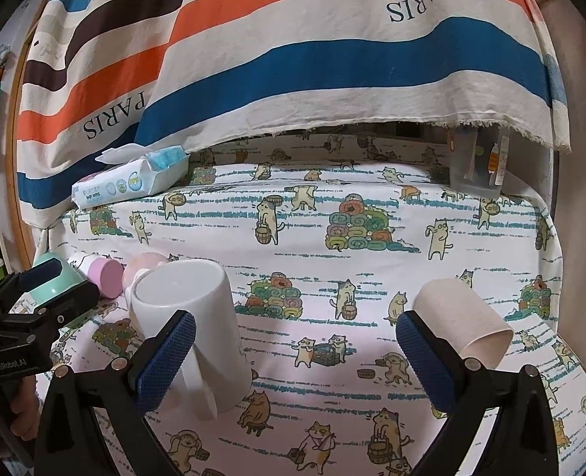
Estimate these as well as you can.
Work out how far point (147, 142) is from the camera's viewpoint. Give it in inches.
Around 13.3 in.
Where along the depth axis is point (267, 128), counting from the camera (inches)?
10.9 in from the camera.
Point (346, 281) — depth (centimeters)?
28.2 cm, roughly.
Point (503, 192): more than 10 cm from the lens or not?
Yes
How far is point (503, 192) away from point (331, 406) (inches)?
Looks like 13.0 in.
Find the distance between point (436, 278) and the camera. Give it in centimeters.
It's 26.0 cm away.
